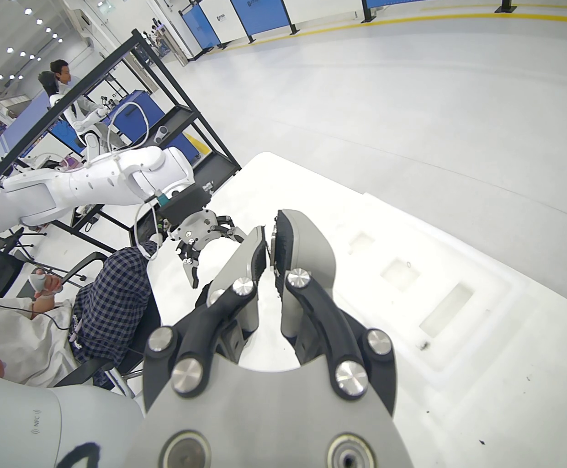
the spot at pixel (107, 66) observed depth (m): 0.66
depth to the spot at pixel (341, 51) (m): 2.24
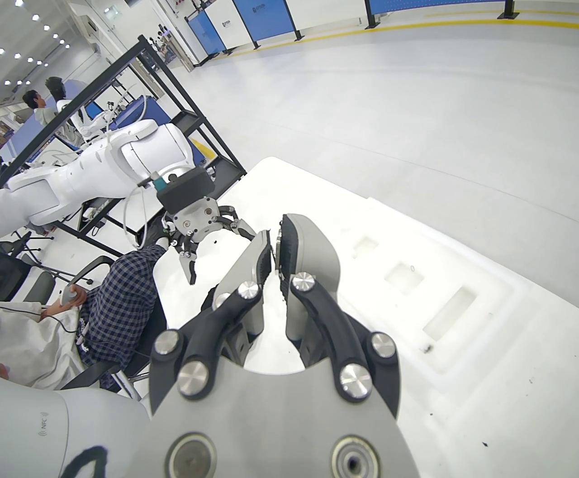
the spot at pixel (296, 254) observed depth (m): 0.10
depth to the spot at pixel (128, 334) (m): 0.71
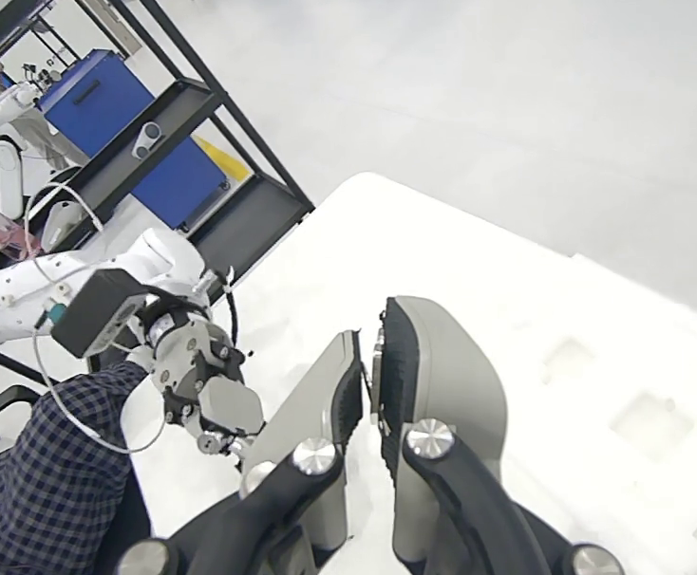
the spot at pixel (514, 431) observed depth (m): 0.39
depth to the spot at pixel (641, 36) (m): 1.58
